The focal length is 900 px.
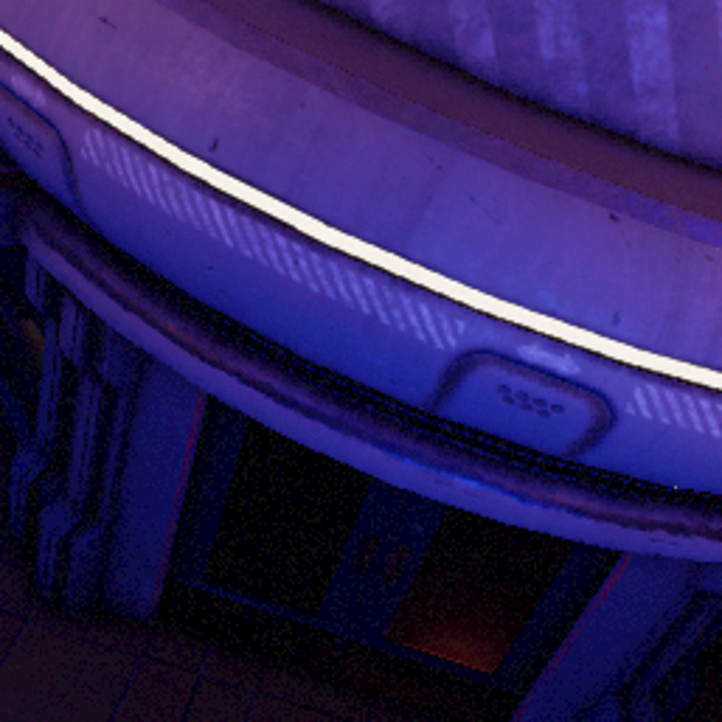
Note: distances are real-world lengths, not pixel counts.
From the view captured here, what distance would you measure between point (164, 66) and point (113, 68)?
8.9 inches

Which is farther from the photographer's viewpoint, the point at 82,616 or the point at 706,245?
the point at 82,616

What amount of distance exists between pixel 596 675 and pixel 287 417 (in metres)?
3.55

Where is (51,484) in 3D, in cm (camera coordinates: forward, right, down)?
(658, -226, 94)

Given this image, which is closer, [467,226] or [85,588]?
[467,226]

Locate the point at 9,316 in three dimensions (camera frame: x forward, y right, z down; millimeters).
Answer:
(8106, -3109, -354)

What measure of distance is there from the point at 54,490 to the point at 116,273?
8.82ft

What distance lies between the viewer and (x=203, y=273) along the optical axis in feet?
11.9

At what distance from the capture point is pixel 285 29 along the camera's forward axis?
11.5 feet

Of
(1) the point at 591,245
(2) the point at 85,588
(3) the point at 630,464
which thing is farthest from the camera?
(2) the point at 85,588

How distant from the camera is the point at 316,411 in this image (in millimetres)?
4097

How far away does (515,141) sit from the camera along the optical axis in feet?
10.7

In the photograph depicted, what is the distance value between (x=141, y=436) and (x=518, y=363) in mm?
3237

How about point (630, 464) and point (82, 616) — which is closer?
point (630, 464)

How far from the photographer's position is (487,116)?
11.2 feet

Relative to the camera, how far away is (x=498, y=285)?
3195 millimetres

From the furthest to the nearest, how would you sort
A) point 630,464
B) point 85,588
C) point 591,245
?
1. point 85,588
2. point 630,464
3. point 591,245

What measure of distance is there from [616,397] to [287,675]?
4.38 m

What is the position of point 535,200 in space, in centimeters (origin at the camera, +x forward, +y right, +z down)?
(316, 60, -54)

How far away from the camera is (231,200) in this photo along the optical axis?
3415mm

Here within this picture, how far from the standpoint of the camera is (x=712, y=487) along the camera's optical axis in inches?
146

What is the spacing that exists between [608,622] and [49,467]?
415 centimetres

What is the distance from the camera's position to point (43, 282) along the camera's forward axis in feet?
18.6
